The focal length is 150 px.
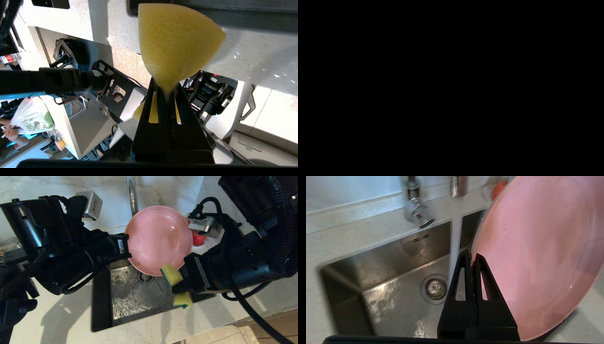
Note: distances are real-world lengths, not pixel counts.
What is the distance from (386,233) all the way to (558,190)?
38.7cm

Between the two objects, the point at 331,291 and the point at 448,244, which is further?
the point at 448,244

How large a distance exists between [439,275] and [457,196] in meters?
0.49

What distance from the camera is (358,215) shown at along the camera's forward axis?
399 millimetres

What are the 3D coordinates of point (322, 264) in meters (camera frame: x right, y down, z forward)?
(-0.300, 0.004, 0.342)

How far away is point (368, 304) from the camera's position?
534 mm

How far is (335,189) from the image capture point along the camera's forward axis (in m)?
0.33

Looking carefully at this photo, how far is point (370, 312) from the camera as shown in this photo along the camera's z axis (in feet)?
1.72

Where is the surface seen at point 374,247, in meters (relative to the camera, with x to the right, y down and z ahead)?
(-0.208, -0.039, 0.395)

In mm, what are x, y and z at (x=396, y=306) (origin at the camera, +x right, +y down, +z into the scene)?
(-211, 160, 552)

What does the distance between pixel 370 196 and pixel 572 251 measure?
441mm

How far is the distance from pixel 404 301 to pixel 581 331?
0.53m

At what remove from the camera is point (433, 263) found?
0.65 m

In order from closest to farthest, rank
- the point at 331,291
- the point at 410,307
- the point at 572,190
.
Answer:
the point at 572,190 → the point at 331,291 → the point at 410,307

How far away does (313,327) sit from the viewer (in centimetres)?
28.3

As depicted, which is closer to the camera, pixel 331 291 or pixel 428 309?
pixel 331 291

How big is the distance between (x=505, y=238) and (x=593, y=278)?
0.13 metres

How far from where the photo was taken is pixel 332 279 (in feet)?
1.23

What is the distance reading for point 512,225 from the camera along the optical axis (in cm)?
15.9

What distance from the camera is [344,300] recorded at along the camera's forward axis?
395 mm

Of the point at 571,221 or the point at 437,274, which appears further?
the point at 437,274

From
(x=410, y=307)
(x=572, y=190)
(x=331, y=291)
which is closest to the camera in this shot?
(x=572, y=190)

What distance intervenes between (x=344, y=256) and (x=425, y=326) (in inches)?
13.20
